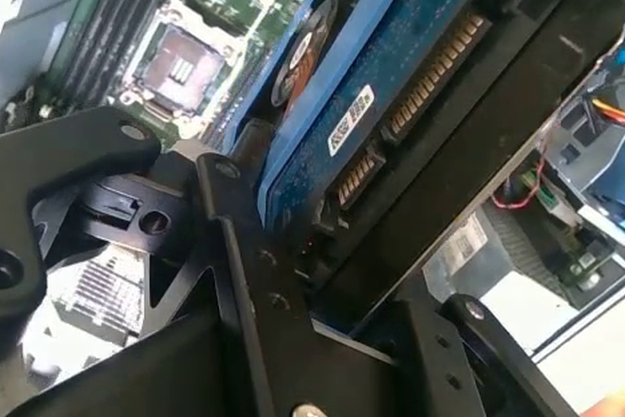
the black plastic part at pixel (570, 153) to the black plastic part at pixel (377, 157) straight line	30.2 cm
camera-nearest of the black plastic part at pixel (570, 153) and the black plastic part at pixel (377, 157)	the black plastic part at pixel (377, 157)
